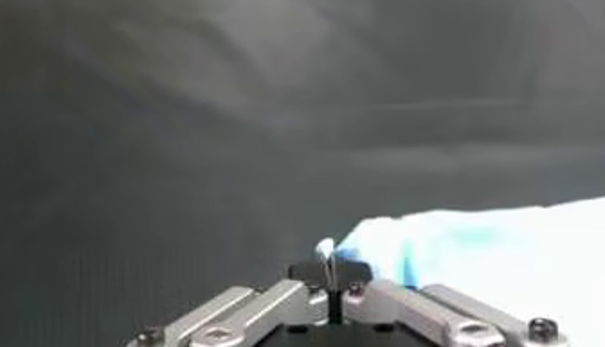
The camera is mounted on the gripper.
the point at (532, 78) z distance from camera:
36 centimeters
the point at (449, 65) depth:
36 centimeters
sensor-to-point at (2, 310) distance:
21 centimeters
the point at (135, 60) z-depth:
31 centimeters
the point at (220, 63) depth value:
32 centimeters
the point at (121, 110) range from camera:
28 centimeters
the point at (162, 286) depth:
22 centimeters
